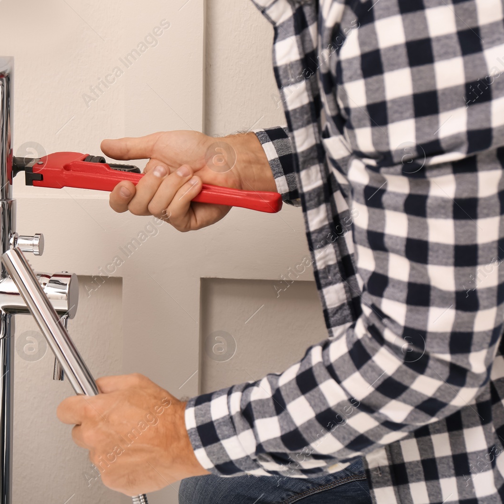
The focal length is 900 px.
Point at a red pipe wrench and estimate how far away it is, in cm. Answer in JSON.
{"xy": [113, 175], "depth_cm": 97.7}
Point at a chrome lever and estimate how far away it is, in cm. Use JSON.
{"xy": [57, 363], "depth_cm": 94.0}
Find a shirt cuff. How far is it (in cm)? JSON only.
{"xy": [211, 432], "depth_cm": 84.2}
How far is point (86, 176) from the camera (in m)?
0.963
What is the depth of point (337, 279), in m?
0.879
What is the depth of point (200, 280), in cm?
130.7
